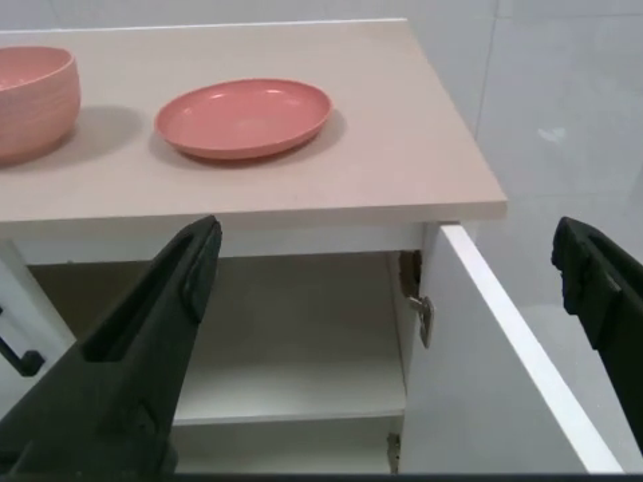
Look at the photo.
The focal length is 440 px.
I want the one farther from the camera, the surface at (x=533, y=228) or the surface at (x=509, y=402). The surface at (x=533, y=228).
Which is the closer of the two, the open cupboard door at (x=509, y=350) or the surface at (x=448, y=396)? The open cupboard door at (x=509, y=350).
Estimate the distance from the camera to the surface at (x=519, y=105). Approximately 88.4 cm.
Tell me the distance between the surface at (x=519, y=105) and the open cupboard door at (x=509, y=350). Approximately 78.3 cm.
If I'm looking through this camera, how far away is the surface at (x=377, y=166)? Approximately 37.0 cm.
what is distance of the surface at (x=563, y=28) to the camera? Approximately 78.3 cm.
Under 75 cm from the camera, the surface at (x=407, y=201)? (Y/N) Y.
